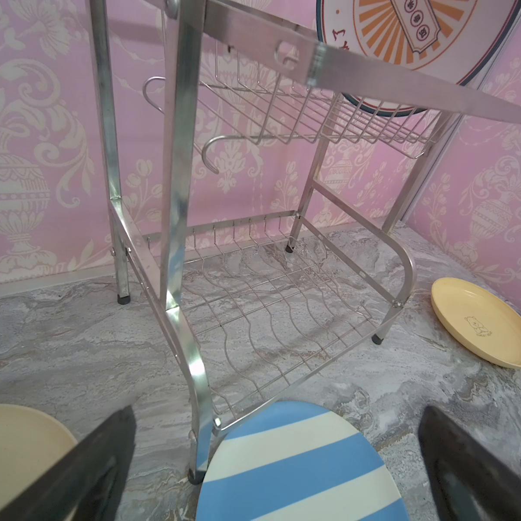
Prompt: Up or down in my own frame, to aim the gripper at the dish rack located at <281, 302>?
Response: down

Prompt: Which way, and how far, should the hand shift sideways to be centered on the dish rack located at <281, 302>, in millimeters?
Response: 12 millimeters to the right

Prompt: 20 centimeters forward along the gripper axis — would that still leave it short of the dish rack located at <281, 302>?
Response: yes

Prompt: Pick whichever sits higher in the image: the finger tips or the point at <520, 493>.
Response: the finger tips

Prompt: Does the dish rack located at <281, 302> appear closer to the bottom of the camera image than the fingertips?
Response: no

